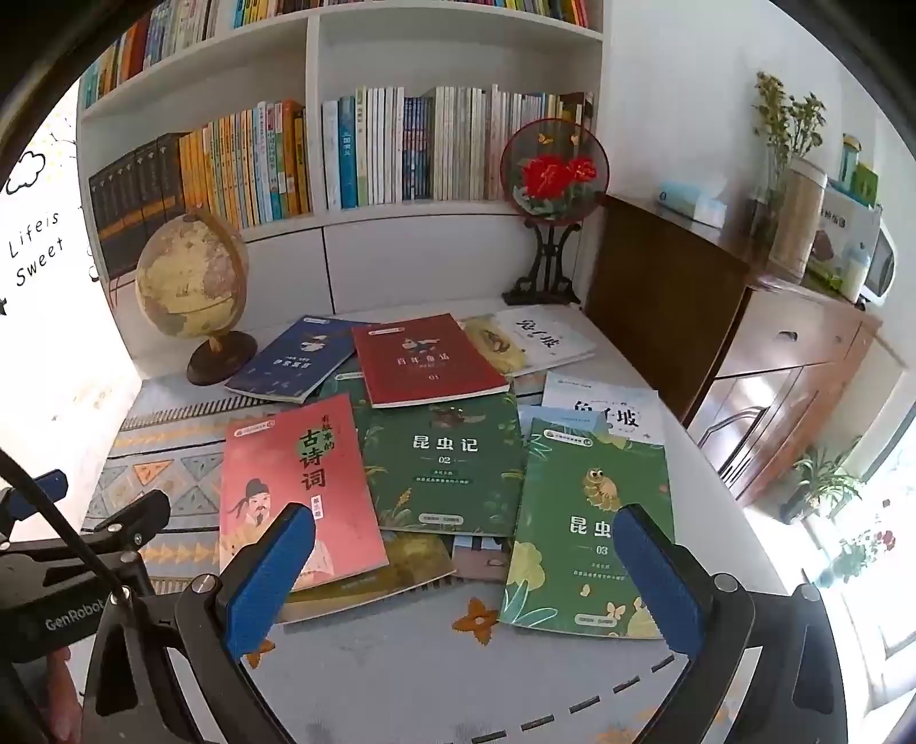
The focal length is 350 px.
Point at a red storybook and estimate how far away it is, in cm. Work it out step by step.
Position in the image: (421, 360)
Endpoints: (362, 369), (478, 352)
Size in the image = √((478 − 362)² + (369 − 352)²) = 117 px
True size ≈ 15.3 cm
Depth = focal length × true size ÷ size in the image = 350 × 15.3 ÷ 117 = 45.8 cm
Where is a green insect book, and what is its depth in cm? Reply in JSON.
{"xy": [567, 582], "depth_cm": 25.8}
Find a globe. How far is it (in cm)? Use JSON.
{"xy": [192, 267], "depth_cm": 32.7}
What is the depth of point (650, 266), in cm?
49.7
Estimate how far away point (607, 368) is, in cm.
46.0
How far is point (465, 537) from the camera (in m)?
0.30
